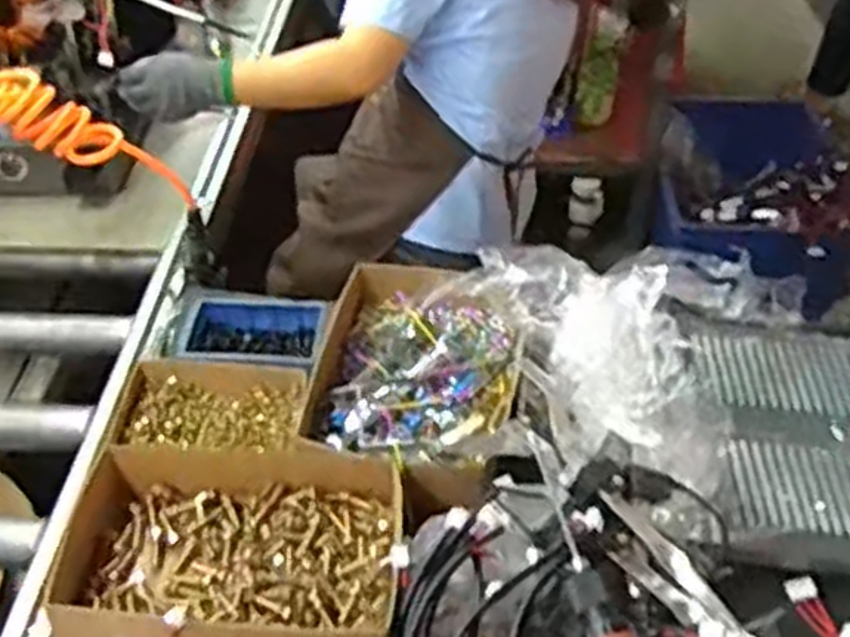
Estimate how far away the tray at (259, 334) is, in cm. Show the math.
Endpoints: (181, 323), (320, 338)
True span ≈ 14.7 cm
Span in pixels = sqrt((320 - 181)^2 + (338 - 323)^2) = 140 px
Focal length ≈ 990 px
Depth = focal length * true span / span in pixels = 990 * 14.7 / 140 = 104.0 cm
